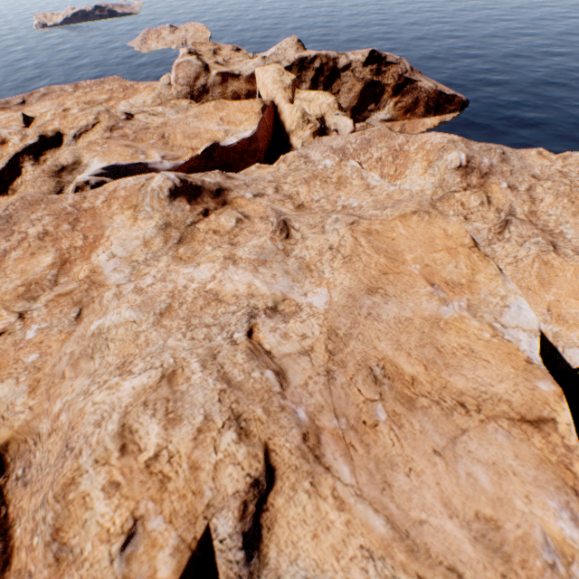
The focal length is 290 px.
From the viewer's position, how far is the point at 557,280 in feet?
74.5

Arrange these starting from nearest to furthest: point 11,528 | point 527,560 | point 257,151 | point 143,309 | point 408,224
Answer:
point 527,560 → point 11,528 → point 143,309 → point 408,224 → point 257,151

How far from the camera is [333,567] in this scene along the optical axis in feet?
27.9

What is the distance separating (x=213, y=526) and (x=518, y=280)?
26.8 m

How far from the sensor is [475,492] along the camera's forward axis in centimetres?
965

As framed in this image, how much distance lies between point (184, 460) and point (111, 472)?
88.8 inches

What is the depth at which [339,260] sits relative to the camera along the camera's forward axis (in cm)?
1636

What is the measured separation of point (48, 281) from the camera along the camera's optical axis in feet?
59.1

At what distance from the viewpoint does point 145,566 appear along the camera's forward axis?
27.0 ft

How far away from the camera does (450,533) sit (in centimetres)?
865

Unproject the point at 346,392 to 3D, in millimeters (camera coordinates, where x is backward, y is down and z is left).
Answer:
(-12289, 4359, -2439)

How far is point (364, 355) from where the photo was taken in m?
13.4

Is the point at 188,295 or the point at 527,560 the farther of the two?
the point at 188,295

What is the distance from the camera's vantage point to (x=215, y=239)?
20031 millimetres

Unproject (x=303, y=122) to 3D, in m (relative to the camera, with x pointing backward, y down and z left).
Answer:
(-38.56, -22.23, -1.87)

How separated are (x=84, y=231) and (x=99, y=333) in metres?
9.49

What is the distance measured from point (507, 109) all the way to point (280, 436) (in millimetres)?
71171

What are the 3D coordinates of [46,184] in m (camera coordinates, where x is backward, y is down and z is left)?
(-24.42, -8.89, 20.49)

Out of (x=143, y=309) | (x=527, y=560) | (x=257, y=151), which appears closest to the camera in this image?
(x=527, y=560)

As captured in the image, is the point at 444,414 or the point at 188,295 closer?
the point at 444,414

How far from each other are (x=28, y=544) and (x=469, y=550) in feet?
45.1

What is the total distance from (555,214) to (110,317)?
36402 millimetres

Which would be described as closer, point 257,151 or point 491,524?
point 491,524
